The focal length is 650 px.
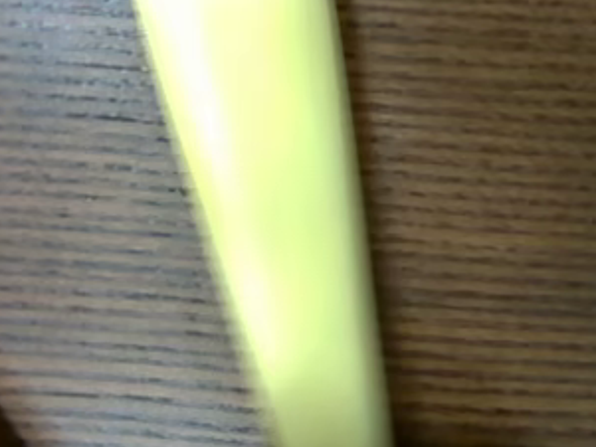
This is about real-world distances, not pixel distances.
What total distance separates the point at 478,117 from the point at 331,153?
2.1cm

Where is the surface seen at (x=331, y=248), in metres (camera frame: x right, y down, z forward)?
(0.004, 0.003, 0.080)

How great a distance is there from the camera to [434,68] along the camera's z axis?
0.270 feet

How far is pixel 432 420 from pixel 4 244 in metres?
0.067

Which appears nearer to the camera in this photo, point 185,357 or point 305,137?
point 305,137

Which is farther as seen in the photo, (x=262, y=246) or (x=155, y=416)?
(x=155, y=416)

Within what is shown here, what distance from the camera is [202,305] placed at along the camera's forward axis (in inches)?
3.76

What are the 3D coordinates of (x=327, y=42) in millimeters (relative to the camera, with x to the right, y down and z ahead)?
(4, -21, 78)

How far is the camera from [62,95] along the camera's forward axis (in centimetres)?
9.3

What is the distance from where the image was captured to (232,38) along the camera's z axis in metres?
0.076

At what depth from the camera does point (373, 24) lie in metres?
0.083

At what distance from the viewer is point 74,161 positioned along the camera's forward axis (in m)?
0.094

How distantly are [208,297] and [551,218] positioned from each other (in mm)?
50

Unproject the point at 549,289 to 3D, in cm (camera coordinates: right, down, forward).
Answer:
(3.5, 0.9, 8.5)

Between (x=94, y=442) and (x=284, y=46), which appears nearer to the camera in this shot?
(x=284, y=46)

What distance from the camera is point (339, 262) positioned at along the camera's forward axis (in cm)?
8.1

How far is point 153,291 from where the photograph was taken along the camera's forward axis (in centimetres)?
9.6

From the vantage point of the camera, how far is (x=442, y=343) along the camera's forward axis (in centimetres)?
9.0

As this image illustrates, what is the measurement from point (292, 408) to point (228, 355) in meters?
0.016
